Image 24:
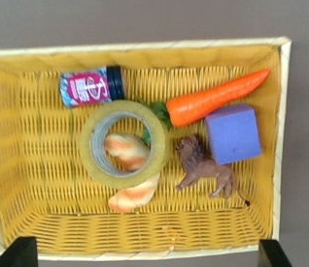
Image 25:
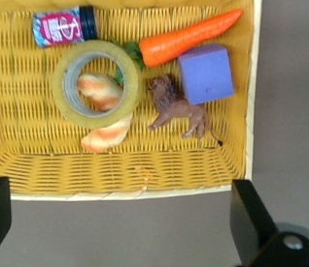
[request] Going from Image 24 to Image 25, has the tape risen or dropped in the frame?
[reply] risen
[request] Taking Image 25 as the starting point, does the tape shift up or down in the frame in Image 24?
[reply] down
